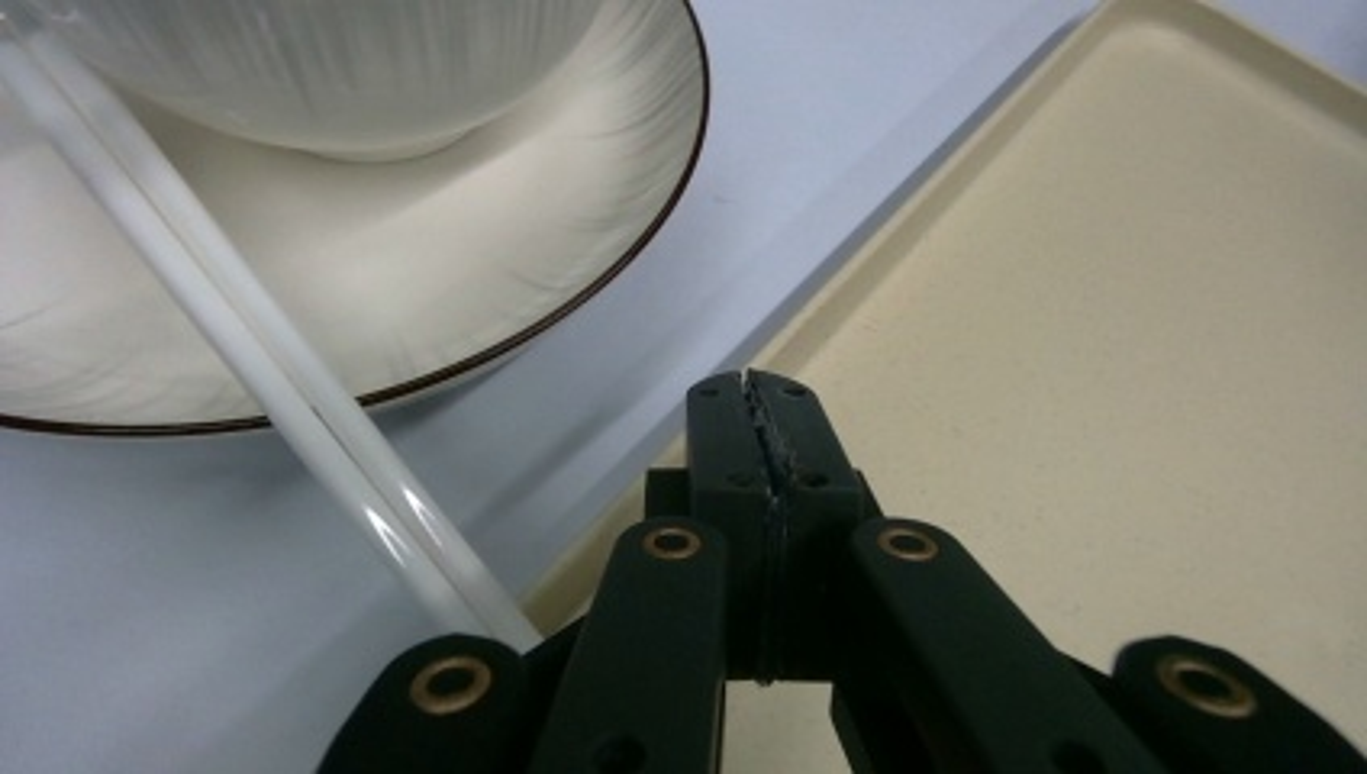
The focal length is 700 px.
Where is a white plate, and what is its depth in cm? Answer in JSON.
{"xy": [430, 256], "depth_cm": 15.2}
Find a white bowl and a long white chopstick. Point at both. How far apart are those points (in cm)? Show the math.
White bowl: pixel (349, 79), depth ≈ 10.8 cm
Long white chopstick: pixel (324, 414), depth ≈ 12.1 cm
Difference in the image plane ≈ 5.4 cm
Depth difference = 12.1 - 10.8 = 1.3 cm
Straight-line distance = sqrt(difference in the image plane^2 + depth difference^2) = sqrt(5.4^2 + 1.3^2) = 5.6 cm
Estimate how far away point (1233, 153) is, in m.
0.223
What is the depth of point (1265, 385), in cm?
17.9
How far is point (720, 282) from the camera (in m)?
0.173
